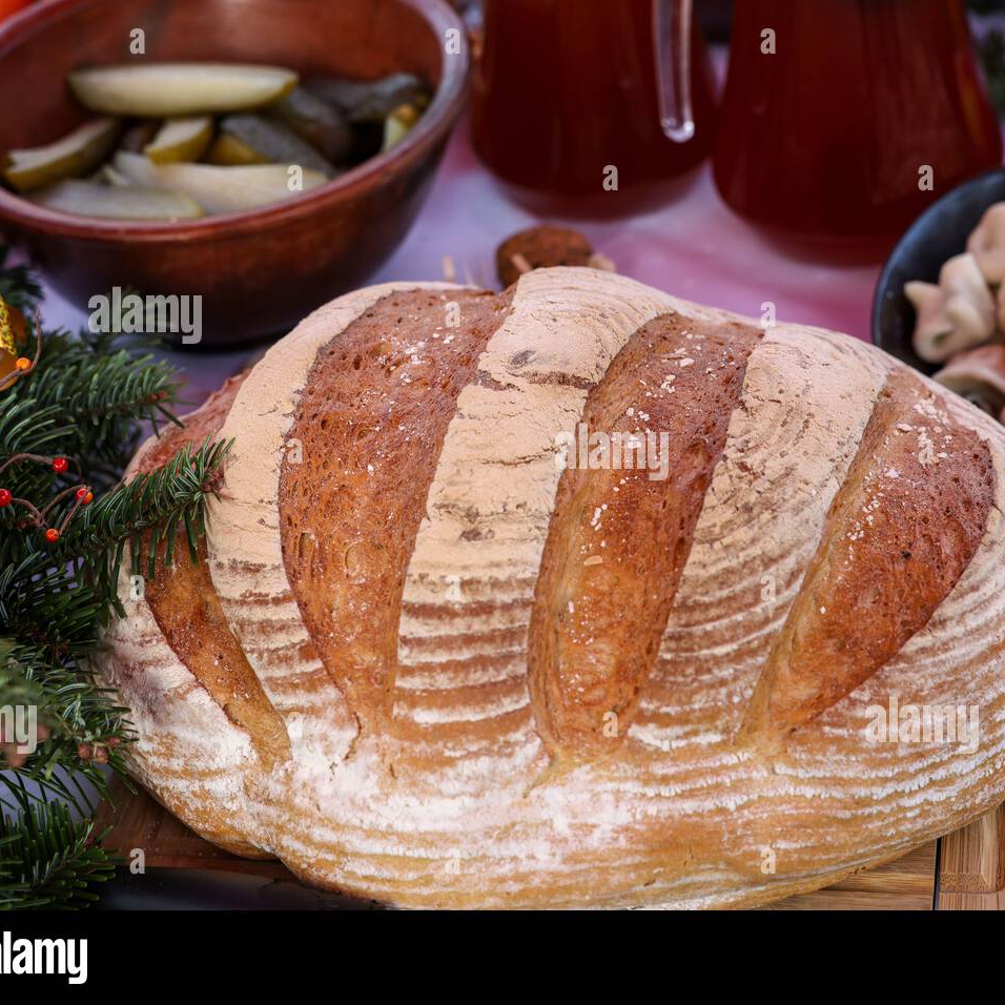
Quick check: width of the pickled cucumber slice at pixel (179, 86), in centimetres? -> ~2.4 centimetres.
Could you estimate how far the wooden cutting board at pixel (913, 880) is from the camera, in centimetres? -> ~68.5 centimetres.
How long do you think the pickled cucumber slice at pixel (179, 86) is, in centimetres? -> ~9.9 centimetres.
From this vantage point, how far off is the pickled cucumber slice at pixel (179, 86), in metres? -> ~0.907 metres.
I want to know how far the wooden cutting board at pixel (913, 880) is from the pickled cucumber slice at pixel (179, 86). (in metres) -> ~0.476 metres.
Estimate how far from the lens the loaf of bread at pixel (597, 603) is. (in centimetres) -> ~67.0 centimetres.
